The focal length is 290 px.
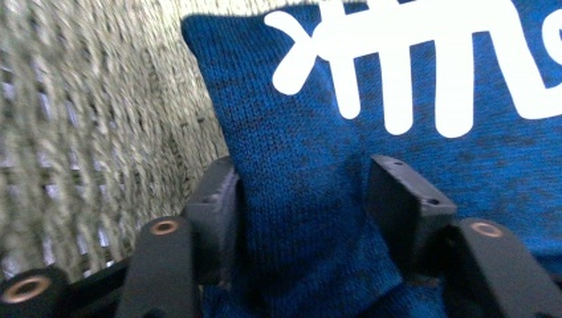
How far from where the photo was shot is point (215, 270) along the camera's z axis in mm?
72

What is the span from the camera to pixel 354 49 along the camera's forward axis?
5.03 inches

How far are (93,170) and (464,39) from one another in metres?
0.161

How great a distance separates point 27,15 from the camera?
87 mm

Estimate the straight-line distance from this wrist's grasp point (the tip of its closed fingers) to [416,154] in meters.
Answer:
0.045

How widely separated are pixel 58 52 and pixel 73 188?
48 mm

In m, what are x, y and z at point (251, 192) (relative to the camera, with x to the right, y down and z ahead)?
(-0.009, 0.010, 0.087)

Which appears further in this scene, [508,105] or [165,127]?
[165,127]

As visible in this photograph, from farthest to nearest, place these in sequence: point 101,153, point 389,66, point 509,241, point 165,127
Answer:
point 165,127
point 389,66
point 101,153
point 509,241

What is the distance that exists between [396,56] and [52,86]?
0.132 metres

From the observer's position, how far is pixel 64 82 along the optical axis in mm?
93

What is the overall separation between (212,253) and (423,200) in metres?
0.053

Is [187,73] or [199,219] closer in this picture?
[199,219]

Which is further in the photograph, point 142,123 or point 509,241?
point 142,123

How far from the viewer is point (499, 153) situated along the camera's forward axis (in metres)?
0.126

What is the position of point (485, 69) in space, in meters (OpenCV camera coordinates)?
(0.094, -0.041, 0.131)

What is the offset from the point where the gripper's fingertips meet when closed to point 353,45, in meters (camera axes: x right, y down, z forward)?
(0.023, -0.058, 0.014)

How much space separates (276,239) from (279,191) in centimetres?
1.5

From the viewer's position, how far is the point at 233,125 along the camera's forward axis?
0.087 meters

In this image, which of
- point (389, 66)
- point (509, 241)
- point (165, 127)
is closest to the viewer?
point (509, 241)

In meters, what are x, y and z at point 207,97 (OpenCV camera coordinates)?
(-0.042, -0.036, 0.165)

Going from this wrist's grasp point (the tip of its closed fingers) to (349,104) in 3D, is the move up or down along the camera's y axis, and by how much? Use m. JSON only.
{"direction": "up", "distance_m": 0.028}

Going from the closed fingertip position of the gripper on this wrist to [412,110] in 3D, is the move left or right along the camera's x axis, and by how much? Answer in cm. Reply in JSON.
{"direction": "right", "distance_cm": 4.5}

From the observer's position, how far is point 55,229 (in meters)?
0.074

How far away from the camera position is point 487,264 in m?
0.056

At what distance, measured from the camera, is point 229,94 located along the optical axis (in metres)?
0.088

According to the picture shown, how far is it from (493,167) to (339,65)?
76mm
